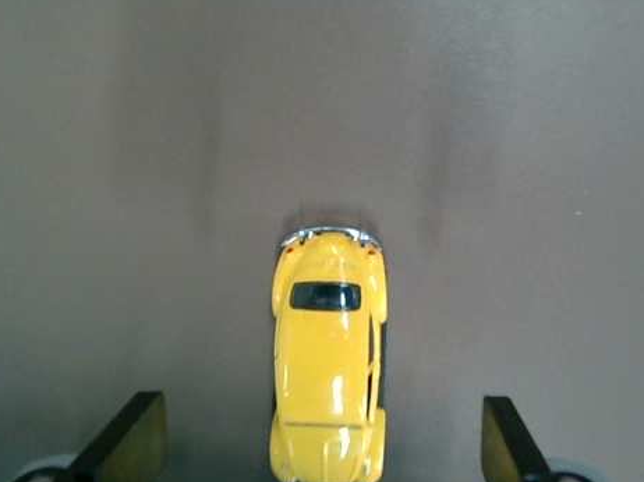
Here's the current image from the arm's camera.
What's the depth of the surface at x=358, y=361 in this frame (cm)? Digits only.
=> 20.1
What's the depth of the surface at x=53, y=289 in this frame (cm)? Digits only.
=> 24.6
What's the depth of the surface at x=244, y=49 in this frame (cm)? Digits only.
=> 22.2
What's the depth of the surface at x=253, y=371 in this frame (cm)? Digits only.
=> 24.2
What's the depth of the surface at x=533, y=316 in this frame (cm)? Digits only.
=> 22.6
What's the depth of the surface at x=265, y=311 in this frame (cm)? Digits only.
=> 23.8
